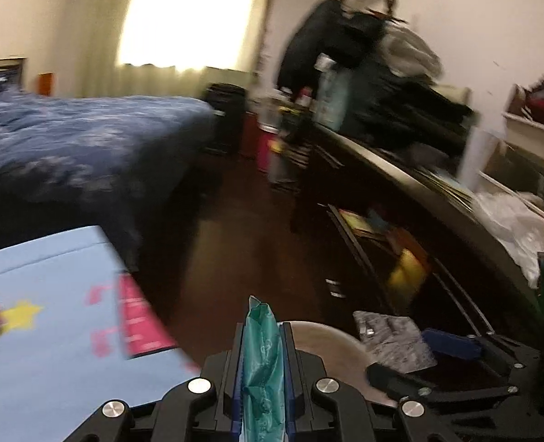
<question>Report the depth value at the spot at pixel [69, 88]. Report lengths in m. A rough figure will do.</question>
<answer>2.44 m</answer>
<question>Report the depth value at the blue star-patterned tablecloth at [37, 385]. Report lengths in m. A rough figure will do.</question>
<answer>0.13 m</answer>
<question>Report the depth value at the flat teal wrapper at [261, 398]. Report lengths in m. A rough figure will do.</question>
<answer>0.08 m</answer>
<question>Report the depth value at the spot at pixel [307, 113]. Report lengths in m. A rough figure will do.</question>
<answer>1.73 m</answer>
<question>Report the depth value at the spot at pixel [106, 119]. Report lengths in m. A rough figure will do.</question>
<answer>0.67 m</answer>
